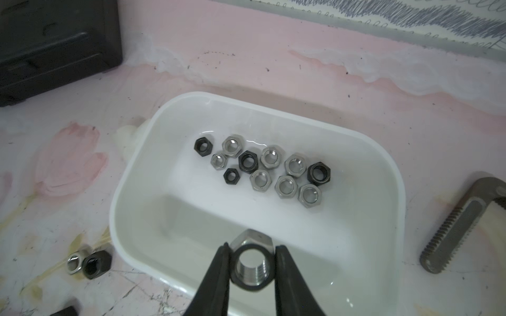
If a tool sweeps the silver nut at pixel (285,187) rightward in the camera image, does the silver nut at pixel (285,187) get closer to the matte black hexagonal nut at pixel (203,147)?

no

If I'm facing the camera, should I look to my right or left of the matte black hexagonal nut at pixel (203,147) to find the silver nut at pixel (285,187)?

left

